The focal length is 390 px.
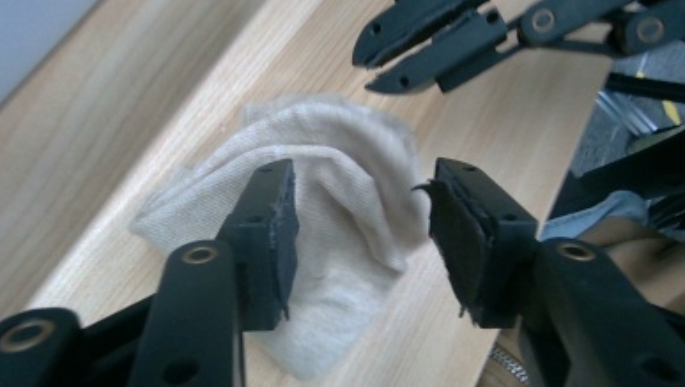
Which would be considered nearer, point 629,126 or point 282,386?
point 282,386

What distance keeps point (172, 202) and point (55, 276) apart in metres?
0.05

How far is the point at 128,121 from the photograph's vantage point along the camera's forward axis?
14.1 centimetres

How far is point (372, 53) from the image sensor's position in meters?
0.11

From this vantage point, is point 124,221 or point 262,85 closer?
point 124,221

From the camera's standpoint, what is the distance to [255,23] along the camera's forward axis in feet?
0.53

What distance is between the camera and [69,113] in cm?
13.5

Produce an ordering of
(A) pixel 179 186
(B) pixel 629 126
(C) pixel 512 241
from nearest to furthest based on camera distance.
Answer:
(C) pixel 512 241 < (A) pixel 179 186 < (B) pixel 629 126

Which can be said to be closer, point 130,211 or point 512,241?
point 512,241

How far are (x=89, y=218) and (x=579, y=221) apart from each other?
0.31 meters

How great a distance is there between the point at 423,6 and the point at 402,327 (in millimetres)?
129

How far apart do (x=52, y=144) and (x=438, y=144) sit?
0.16 metres

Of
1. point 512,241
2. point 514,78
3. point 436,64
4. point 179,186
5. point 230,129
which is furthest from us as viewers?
point 514,78

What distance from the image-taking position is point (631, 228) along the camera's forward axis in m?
0.29

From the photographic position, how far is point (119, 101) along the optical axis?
14.1 centimetres

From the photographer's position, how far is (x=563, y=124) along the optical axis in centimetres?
21.7

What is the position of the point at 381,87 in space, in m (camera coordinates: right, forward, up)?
(0.011, 0.110, 0.030)

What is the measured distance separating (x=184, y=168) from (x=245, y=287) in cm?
8.8

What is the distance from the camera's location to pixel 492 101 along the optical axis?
0.20 metres

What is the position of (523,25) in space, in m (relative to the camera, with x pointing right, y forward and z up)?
(0.045, 0.096, 0.042)

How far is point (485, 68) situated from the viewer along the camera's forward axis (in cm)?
10.7

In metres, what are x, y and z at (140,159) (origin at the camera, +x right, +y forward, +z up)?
(-0.075, 0.141, 0.012)

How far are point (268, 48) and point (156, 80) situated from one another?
0.153 feet
